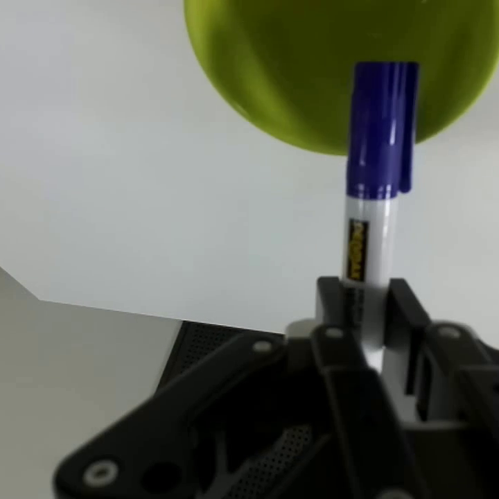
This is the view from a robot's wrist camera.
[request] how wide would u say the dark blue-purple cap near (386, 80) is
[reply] 1.8cm.
